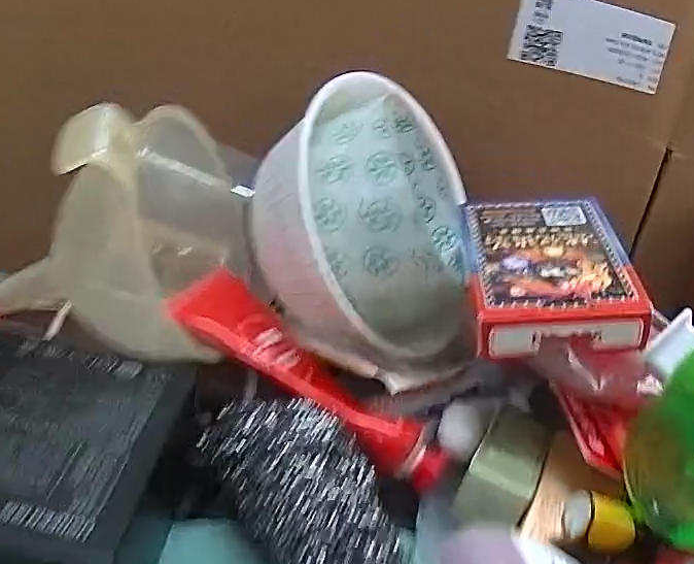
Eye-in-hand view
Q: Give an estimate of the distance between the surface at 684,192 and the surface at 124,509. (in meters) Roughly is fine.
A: 0.34
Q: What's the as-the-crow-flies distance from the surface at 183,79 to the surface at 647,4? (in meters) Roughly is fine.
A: 0.23
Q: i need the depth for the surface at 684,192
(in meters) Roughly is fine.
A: 0.40
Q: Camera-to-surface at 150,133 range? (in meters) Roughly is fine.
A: 0.26
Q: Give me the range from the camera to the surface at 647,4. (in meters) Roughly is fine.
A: 0.36
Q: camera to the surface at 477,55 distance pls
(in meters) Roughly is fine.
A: 0.37
